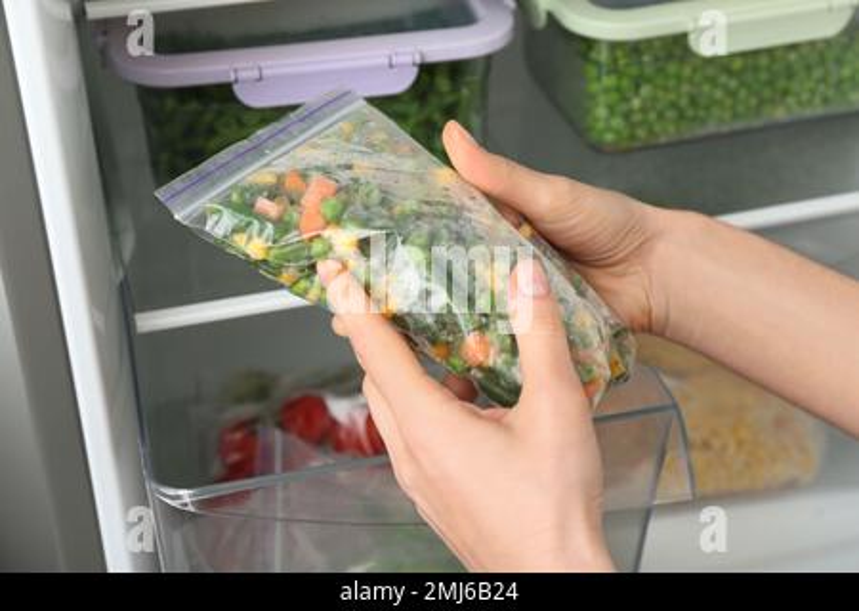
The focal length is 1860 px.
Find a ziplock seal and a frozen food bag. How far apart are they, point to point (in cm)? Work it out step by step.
Ziplock seal: pixel (254, 153), depth ≈ 74.9 cm
Frozen food bag: pixel (390, 241), depth ≈ 72.5 cm
Offset in the image plane ≈ 6.6 cm
Depth offset = 74.9 - 72.5 = 2.4 cm
Total distance = sqrt(offset in the image plane^2 + depth offset^2) = sqrt(6.6^2 + 2.4^2) = 7.0 cm
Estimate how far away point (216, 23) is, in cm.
86.4
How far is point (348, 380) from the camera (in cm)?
100.1
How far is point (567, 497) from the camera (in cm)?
71.4
